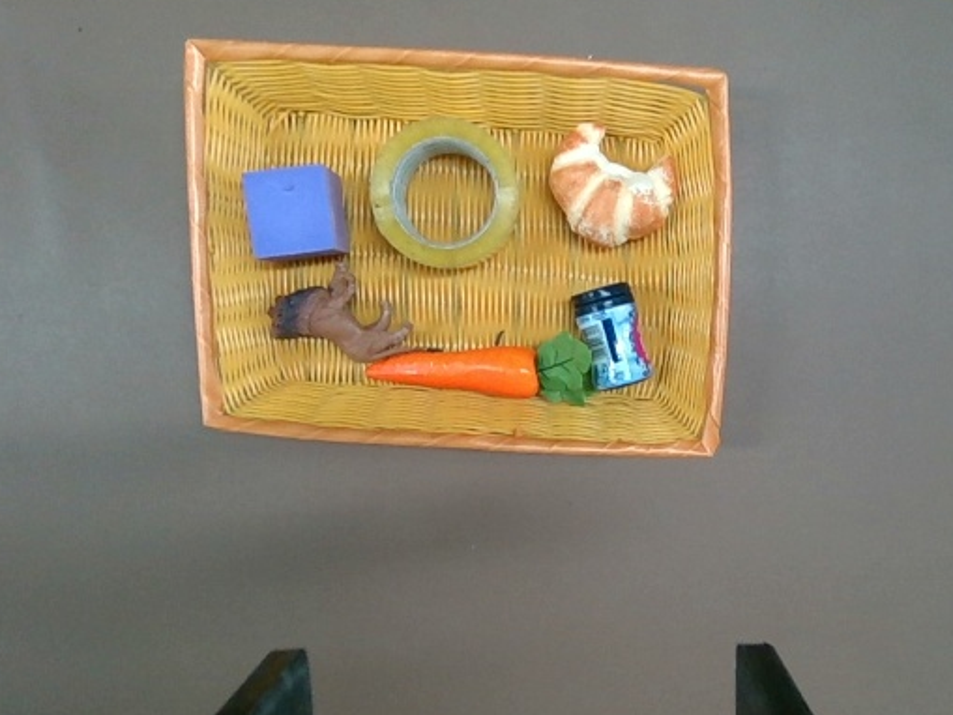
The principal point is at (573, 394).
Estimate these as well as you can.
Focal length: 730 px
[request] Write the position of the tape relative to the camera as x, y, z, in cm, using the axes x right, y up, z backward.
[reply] [-11.3, 19.6, -55.6]
